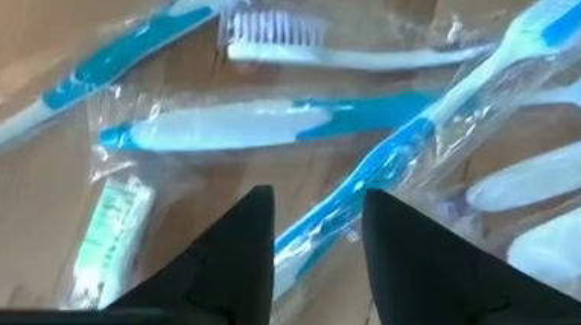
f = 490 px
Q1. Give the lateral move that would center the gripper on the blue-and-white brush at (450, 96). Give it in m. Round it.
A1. Around 0.05 m to the right.

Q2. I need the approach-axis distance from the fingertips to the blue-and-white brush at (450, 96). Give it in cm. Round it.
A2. 6 cm.

